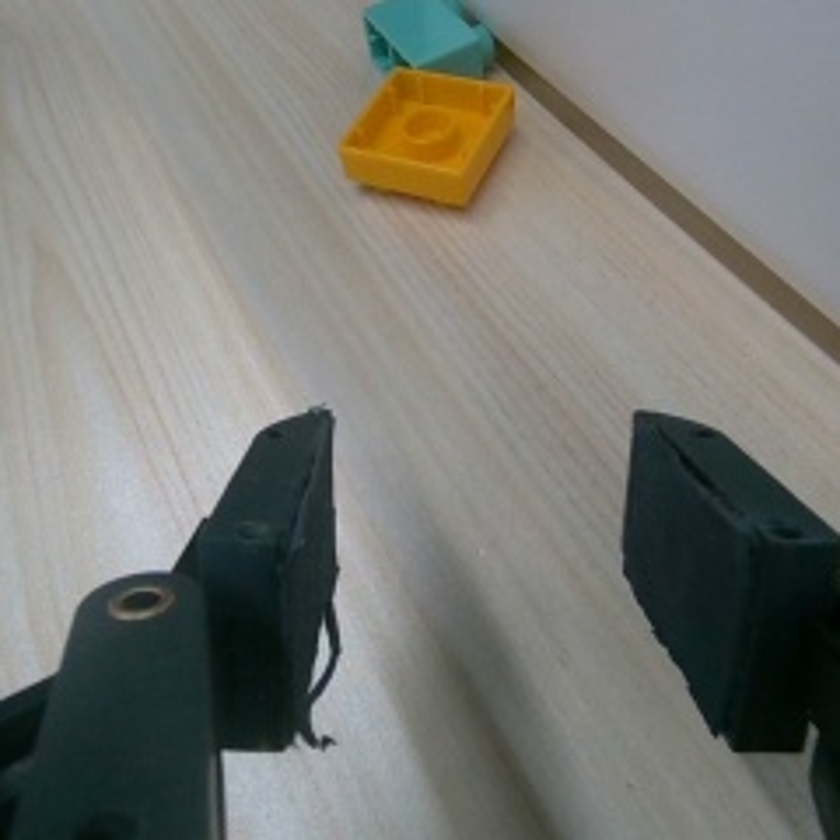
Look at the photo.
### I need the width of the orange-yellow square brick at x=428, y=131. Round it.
3 centimetres

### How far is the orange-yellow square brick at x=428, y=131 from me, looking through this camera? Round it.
I'd estimate 18 centimetres.

